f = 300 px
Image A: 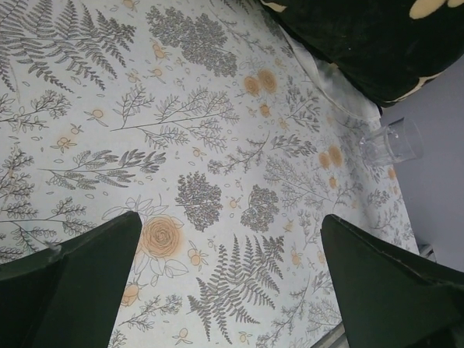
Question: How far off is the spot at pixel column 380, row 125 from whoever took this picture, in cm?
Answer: 69.7cm

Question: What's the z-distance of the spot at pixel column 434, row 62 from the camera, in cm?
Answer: 51.7cm

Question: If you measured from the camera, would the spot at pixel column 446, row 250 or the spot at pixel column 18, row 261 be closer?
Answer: the spot at pixel column 18, row 261

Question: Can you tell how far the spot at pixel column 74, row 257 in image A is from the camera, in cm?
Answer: 9.2cm

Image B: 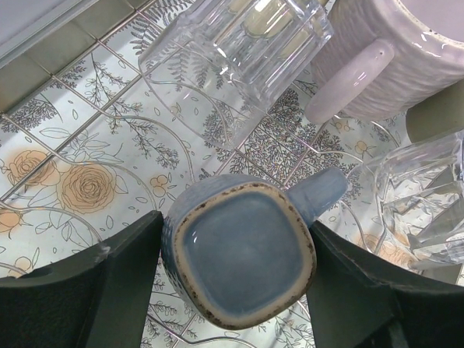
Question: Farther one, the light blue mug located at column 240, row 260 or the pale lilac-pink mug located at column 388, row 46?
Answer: the pale lilac-pink mug

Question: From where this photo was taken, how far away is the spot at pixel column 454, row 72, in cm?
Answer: 17.5cm

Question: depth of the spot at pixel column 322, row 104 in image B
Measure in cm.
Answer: 19.1cm

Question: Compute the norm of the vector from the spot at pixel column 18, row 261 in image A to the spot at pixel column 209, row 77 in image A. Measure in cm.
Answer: 32.7cm

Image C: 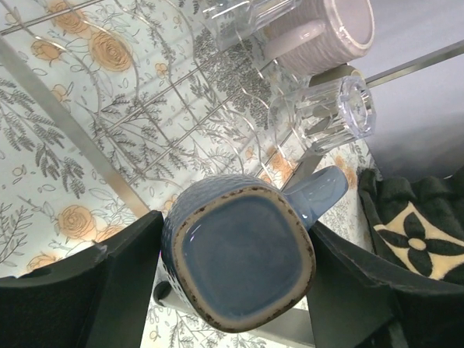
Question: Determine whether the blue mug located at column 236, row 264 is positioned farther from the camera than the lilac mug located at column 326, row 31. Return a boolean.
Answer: false

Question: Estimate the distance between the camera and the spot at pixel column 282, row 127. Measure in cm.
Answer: 43.9cm

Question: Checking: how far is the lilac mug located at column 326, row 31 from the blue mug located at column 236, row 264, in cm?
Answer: 29.2cm

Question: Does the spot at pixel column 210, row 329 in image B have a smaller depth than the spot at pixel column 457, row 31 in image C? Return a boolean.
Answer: true

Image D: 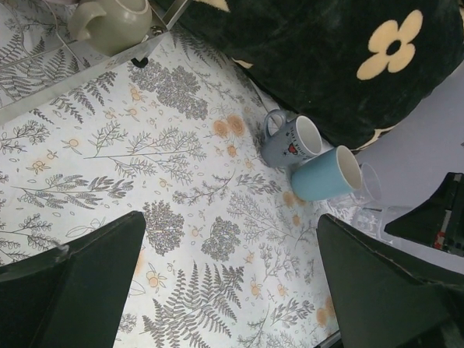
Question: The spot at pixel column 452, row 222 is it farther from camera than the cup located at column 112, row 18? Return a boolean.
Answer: true

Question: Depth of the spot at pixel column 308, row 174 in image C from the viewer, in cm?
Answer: 35.1cm

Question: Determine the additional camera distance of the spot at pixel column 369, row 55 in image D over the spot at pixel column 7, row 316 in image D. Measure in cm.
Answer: 41.2cm

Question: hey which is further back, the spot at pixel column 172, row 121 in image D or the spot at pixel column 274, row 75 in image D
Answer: the spot at pixel column 274, row 75 in image D

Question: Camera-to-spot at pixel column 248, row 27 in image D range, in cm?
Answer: 42.0cm

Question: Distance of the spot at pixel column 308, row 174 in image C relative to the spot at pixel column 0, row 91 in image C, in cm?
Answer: 29.6cm

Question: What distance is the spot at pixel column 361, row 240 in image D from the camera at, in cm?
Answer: 10.5cm

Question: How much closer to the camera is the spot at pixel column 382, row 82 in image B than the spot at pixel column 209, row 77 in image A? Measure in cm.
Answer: 18.4cm

